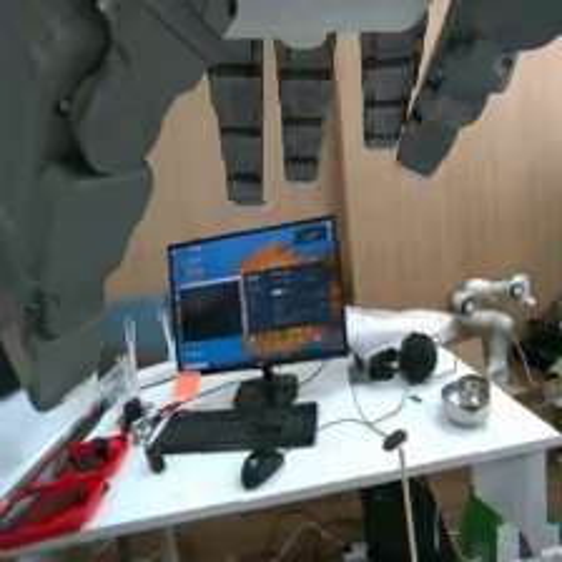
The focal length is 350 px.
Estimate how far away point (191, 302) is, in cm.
110.1
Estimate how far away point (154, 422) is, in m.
1.050
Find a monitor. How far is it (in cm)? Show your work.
Location: (264, 299)
Endpoints: (173, 323), (343, 306)
Span in the image = sqrt((343 - 173)^2 + (323 - 306)^2) = 171 px
Real span ≈ 54.1 cm
Depth = focal length * real span / span in the image = 350 * 54.1 / 171 = 110.7 cm
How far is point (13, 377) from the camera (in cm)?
98.0
